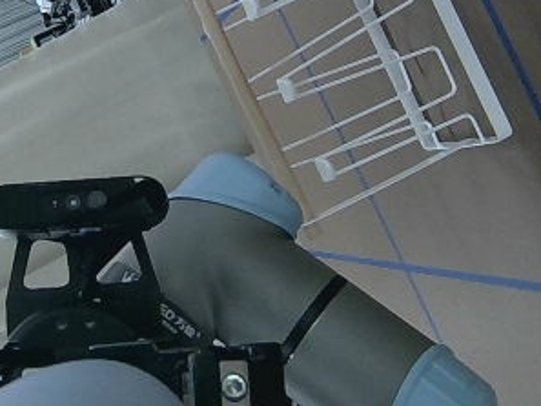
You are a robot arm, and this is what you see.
nearer the camera, the surface at (430, 308) or the surface at (197, 101) ... the surface at (430, 308)
farther target (the surface at (121, 133), the surface at (22, 228)) ... the surface at (121, 133)
the surface at (59, 192) depth ... 376 mm
the surface at (532, 73) or the surface at (135, 13) in front ... the surface at (532, 73)
true distance the surface at (135, 13) to the surface at (532, 73) ... 1380 mm
